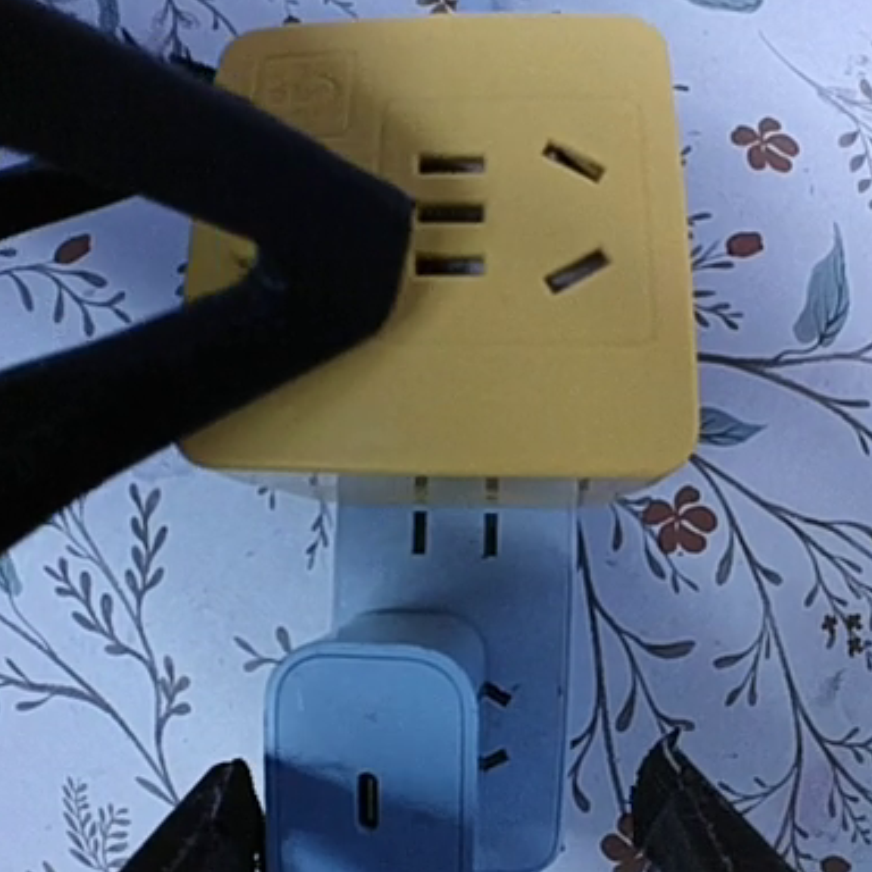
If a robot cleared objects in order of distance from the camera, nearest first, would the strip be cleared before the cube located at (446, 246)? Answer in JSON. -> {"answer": "no"}
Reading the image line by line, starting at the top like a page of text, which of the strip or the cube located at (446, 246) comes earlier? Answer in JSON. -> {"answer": "the cube"}
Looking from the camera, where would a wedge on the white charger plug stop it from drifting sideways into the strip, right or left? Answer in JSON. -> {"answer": "right"}
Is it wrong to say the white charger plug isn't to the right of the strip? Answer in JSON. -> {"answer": "no"}
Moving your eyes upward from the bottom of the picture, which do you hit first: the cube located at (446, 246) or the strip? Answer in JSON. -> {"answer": "the strip"}
